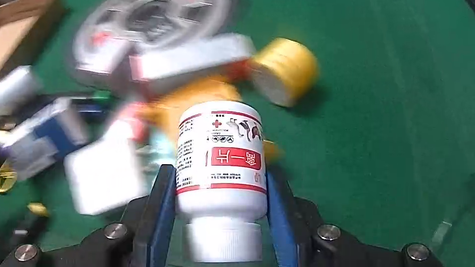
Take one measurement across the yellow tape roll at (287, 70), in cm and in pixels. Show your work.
Real span ≈ 5.2 cm
Opposite edges: (260, 93), (307, 48)
Span in the image = √((307 − 260)² + (93 − 48)²) = 65 px
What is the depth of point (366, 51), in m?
0.255
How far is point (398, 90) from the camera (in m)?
0.221
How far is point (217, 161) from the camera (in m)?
0.102
